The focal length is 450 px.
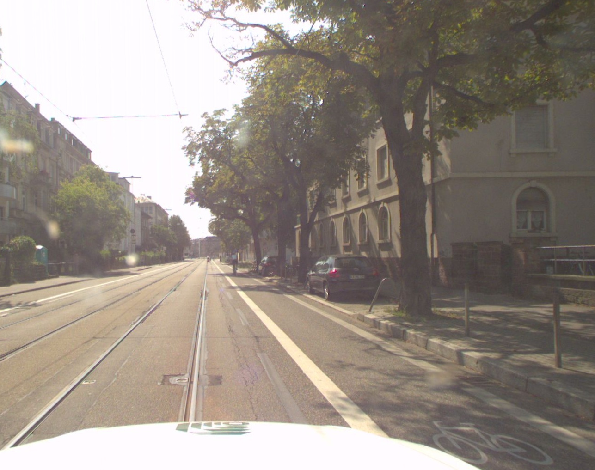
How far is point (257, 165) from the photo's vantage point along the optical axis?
27249 millimetres

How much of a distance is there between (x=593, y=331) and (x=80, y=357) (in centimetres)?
836

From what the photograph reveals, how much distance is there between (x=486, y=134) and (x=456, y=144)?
1143 millimetres

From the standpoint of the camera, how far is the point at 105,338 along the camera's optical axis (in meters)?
7.84

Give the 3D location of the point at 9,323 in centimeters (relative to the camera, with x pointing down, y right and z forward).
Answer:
(210, -696, 961)

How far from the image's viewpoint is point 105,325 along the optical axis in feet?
30.9

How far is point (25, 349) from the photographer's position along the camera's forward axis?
6.72 m

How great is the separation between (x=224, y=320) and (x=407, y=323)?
3.90 m

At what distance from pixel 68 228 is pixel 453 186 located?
3348 centimetres

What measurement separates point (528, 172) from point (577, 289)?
7.05m

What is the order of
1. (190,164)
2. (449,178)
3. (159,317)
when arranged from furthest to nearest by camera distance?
1. (190,164)
2. (449,178)
3. (159,317)

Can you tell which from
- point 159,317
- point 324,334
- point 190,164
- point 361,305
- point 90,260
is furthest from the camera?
point 90,260

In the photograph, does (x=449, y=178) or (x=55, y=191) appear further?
(x=55, y=191)

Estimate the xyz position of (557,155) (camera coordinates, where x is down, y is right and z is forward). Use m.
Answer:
(-2.77, 8.94, 18.46)

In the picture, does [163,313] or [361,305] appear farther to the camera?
[361,305]

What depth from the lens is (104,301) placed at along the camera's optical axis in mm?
14662

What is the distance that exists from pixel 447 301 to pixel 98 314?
9566 millimetres

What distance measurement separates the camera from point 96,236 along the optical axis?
38.7 m

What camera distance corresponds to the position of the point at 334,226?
108 feet

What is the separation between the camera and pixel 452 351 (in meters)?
7.37

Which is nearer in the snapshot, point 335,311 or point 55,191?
point 335,311

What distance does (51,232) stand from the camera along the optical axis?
119ft

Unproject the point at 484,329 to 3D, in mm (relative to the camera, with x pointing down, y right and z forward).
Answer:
(1699, 3197, 8860)
